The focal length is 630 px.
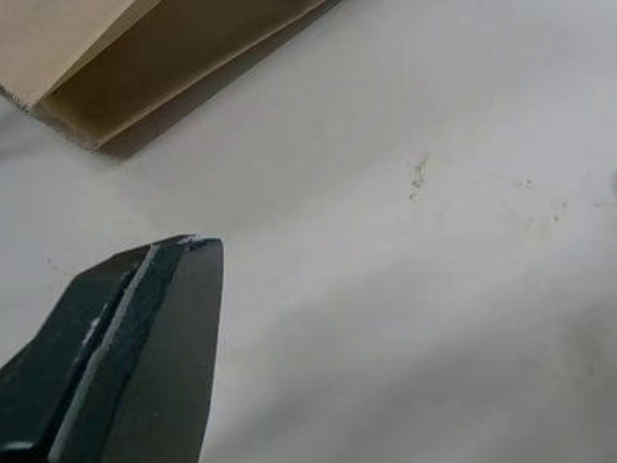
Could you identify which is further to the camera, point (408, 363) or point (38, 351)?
point (408, 363)

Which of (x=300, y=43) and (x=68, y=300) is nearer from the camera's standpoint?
(x=68, y=300)

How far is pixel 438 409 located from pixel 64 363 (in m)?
0.09

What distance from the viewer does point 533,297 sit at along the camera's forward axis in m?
0.15

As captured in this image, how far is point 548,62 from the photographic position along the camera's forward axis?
199 mm

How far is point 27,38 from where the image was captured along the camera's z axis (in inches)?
6.77

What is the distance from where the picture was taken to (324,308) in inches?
6.11

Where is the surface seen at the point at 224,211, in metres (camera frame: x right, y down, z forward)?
(-0.023, -0.006, 0.177)

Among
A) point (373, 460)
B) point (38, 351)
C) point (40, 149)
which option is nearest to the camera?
point (38, 351)

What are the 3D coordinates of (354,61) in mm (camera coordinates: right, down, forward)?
(16, -57, 207)

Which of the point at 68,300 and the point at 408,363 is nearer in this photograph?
the point at 68,300

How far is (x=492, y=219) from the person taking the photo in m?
0.17

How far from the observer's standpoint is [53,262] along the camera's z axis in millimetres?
173

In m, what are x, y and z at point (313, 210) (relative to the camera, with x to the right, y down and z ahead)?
(0.002, -0.006, 0.174)

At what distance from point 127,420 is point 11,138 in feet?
0.54

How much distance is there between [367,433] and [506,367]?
0.04 m

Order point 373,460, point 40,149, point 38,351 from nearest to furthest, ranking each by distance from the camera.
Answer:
1. point 38,351
2. point 373,460
3. point 40,149

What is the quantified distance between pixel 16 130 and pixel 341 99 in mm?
103

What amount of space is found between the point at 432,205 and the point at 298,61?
73 mm

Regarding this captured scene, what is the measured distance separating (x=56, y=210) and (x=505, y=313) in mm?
126

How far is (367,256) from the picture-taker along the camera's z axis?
0.537ft

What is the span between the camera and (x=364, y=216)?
6.75 inches

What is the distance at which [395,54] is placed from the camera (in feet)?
0.68
